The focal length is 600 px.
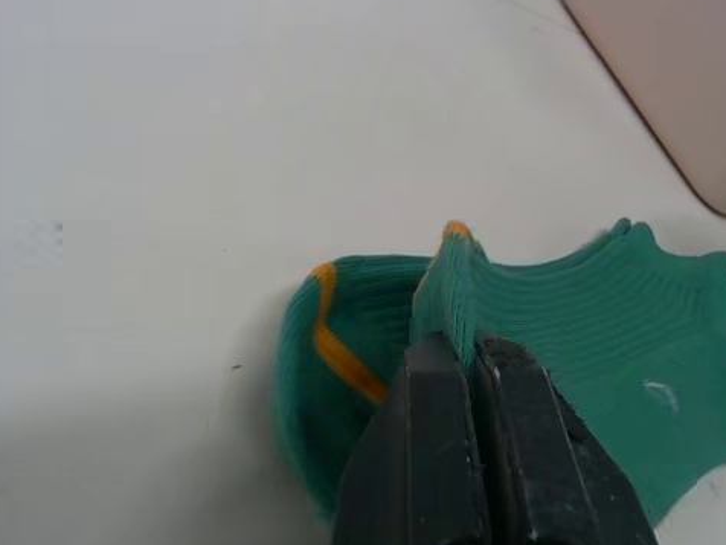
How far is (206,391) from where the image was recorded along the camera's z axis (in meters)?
0.12

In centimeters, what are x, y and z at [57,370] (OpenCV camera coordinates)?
(-5.7, 1.8, 11.4)

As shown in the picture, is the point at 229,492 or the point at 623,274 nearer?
the point at 229,492

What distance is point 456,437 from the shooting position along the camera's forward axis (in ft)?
0.21

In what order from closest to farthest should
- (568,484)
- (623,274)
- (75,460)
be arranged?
1. (568,484)
2. (75,460)
3. (623,274)

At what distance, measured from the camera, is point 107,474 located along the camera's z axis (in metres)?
0.11

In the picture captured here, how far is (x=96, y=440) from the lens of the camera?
110 mm

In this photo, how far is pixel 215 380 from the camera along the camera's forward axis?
0.13m

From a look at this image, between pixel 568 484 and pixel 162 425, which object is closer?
pixel 568 484

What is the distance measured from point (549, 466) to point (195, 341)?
0.293ft

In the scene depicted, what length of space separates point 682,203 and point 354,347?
292 millimetres

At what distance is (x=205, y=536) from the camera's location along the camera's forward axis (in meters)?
0.11

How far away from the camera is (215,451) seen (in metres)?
0.12

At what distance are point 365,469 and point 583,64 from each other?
399 millimetres

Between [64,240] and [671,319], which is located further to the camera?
[671,319]

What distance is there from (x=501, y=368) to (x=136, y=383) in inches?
2.99

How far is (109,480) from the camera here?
0.350ft

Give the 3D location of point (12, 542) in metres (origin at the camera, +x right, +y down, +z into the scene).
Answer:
(-0.055, 0.042, 0.095)

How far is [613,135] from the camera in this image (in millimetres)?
353

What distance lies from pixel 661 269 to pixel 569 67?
0.21 meters

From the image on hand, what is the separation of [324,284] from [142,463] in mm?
52

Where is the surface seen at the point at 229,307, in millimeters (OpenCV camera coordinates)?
(-31, 8, 141)

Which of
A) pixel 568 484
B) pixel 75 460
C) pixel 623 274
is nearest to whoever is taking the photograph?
pixel 568 484
